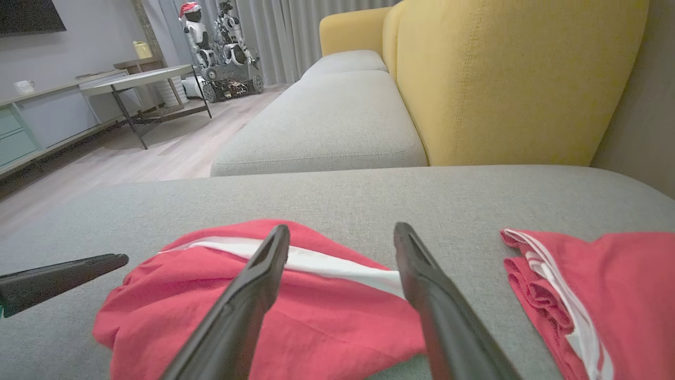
Q: What's the depth to the yellow backrest at (501,79)?
A: Depth: 17.2 inches.
Q: What's the depth to point (367,35)?
A: Depth: 97.0 inches.
Q: What's the depth to point (294,62)?
A: Depth: 137.0 inches.
Q: What's the depth to point (114,174)?
A: Depth: 62.4 inches.
Q: What's the depth to point (338,128)?
A: Depth: 26.8 inches.
Q: What's the depth to point (598,191)?
A: Depth: 13.5 inches.
